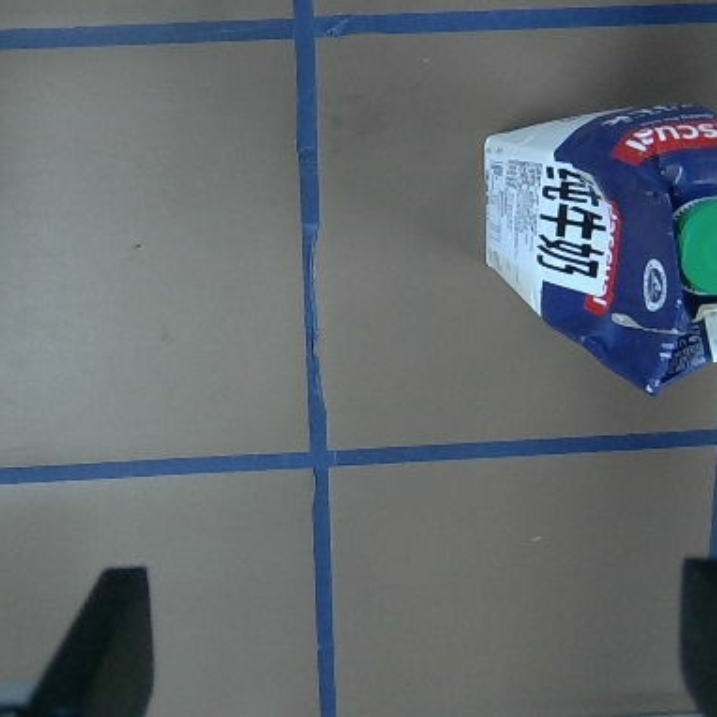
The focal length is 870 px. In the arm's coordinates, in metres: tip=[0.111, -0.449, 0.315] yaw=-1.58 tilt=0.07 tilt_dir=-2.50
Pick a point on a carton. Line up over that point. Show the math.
Carton: at (609, 237)
Spot straight below the gripper: (342, 274)
Gap right in the image ~ 0.097 m
Gap up in the image ~ 0.037 m
Image right, in the arm's axes = (cos(yaw), sin(yaw)) = (cos(-1.58), sin(-1.58)) = (-0.009, -1.000)
Image up, in the arm's axes = (-sin(yaw), cos(yaw)) = (1.000, -0.009)
Move = gap right * image right + gap up * image up = 0.097 * (-0.009, -1.000) + 0.037 * (1.000, -0.009) = (0.036, -0.097) m
Target = tip + move = (0.111, -0.449) + (0.036, -0.097) = (0.147, -0.546) m
Distance to move = sqrt(0.036**2 + (-0.097)**2) = 0.103 m
Lined up to begin with (within 0.02 m)? 0.103 >= 0.02, so no
